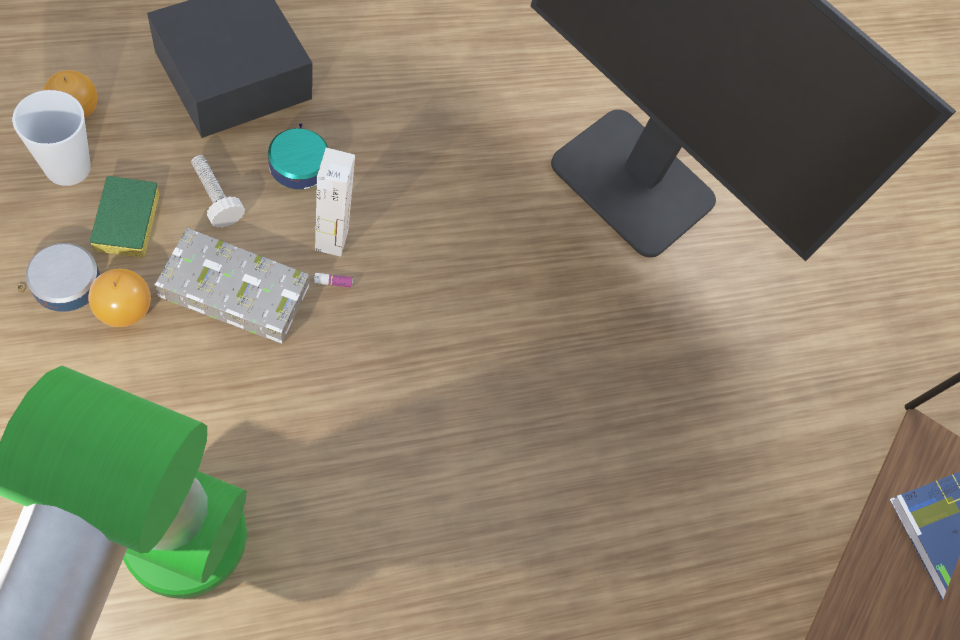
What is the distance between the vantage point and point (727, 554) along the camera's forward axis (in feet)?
4.136

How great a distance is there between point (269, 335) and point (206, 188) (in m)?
0.228

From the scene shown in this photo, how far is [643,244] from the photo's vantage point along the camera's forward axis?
56.03 inches

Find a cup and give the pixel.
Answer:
(54, 126)

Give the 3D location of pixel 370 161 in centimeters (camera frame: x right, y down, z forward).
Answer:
(-15.9, -23.0, 141.6)

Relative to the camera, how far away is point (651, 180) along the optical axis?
1.450 m

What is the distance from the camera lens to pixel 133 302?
1207mm

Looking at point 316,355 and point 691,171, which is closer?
point 316,355

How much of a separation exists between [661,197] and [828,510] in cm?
50.4

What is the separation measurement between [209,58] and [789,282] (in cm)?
89.1

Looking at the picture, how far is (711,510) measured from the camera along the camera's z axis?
1282 millimetres

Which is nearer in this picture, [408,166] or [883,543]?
[883,543]

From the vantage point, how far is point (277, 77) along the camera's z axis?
1355mm

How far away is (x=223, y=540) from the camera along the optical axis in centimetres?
105.9

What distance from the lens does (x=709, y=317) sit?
1.402 m

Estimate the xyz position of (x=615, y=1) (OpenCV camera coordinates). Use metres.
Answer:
(0.175, -0.412, 1.266)

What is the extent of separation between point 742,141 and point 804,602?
1.952 ft

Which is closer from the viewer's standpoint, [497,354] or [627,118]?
[497,354]
